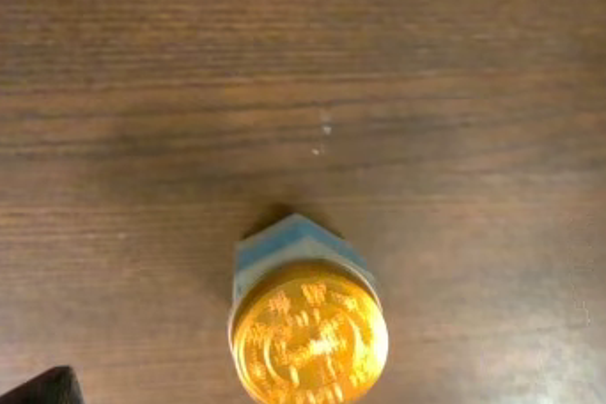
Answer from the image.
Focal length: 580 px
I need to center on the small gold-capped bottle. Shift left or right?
left

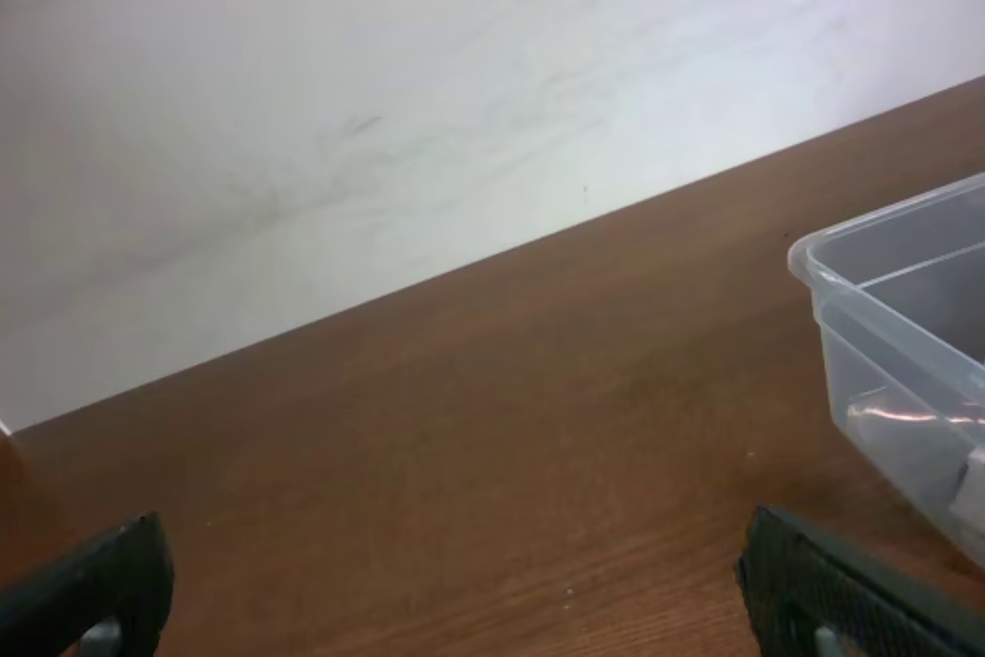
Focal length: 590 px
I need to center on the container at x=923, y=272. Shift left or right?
right

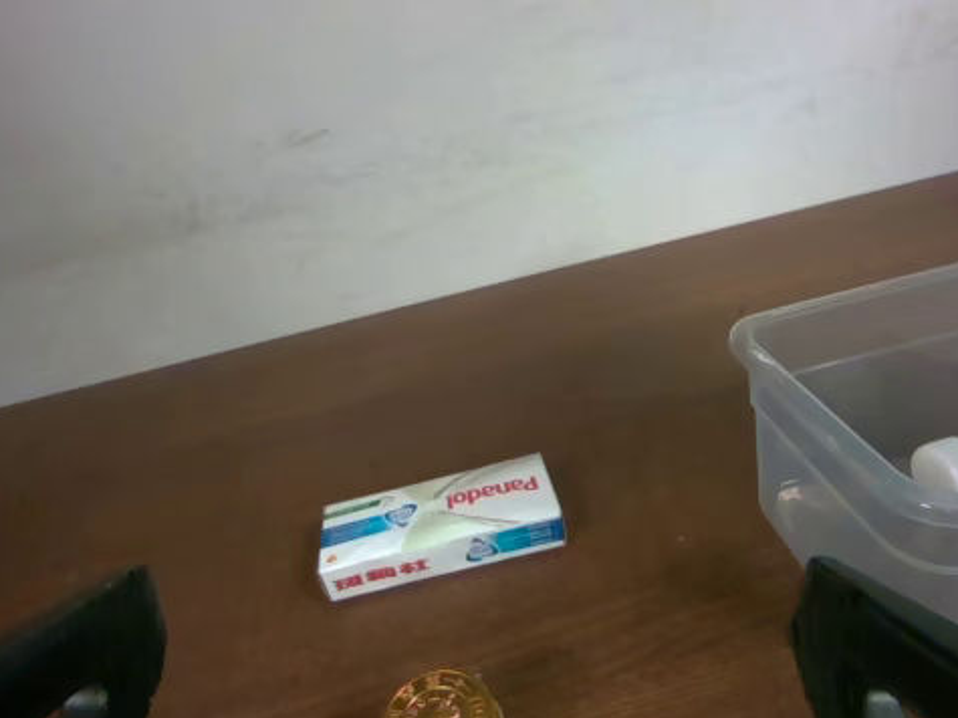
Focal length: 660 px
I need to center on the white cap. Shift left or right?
right

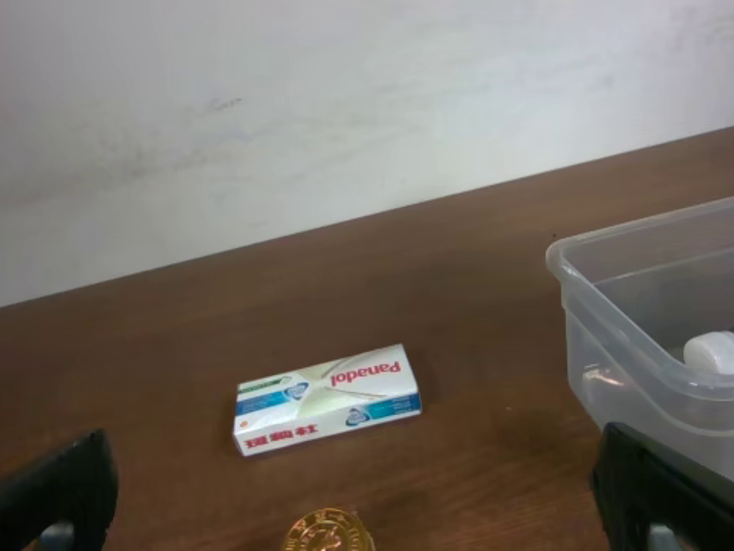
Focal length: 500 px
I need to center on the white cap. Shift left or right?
right

